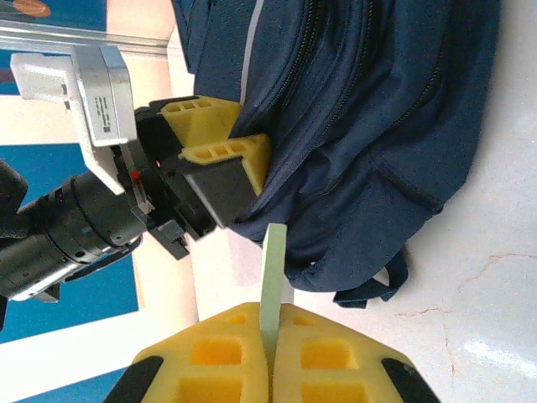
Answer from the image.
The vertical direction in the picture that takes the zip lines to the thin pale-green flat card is down.
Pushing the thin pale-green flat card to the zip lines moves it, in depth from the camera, farther
